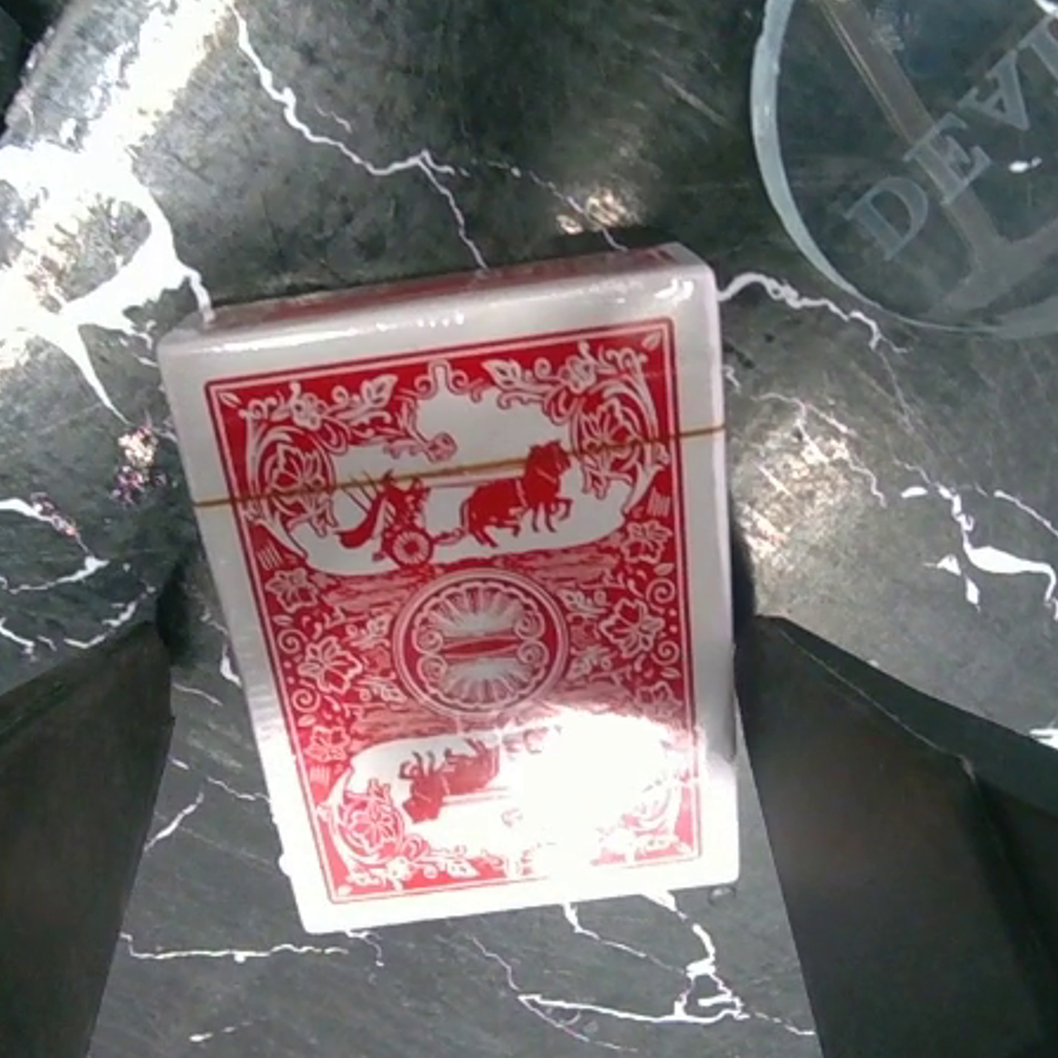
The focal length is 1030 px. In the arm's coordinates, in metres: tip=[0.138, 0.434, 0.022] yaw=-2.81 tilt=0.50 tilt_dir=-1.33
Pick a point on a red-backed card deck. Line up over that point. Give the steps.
Red-backed card deck: pixel (455, 429)
Going straight down, the gripper lands at: (414, 621)
Offset right in the image ≈ 0.005 m
Offset up in the image ≈ 0.034 m
Image right, in the arm's axes = (cos(yaw), sin(yaw)) = (cos(-2.81), sin(-2.81)) = (-0.946, -0.326)
Image up, in the arm's axes = (-sin(yaw), cos(yaw)) = (0.326, -0.946)
Move = offset right × image right + offset up × image up = 0.005 × (-0.946, -0.326) + 0.034 × (0.326, -0.946) = (0.006, -0.034) m
Target = tip + move = (0.138, 0.434) + (0.006, -0.034) = (0.144, 0.400) m
Length of the move = √(0.006² + (-0.034)²) = 0.035 m
Lined up to begin with (within 0.02 m)? 0.035 ≥ 0.02, so no
